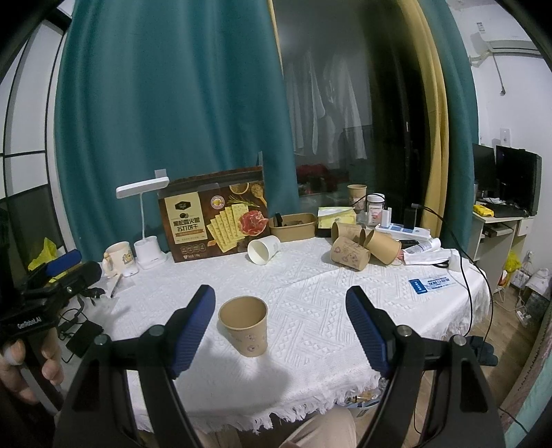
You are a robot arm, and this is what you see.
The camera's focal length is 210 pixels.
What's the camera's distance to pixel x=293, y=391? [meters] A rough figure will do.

around 0.23 m

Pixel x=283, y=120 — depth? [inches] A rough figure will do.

around 24 in

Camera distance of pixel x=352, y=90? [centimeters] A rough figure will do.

around 122 cm

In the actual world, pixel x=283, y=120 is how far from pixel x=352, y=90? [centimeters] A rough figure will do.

around 103 cm

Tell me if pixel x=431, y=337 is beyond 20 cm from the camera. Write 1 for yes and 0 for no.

1

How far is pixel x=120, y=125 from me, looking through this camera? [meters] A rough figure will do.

around 0.51 m

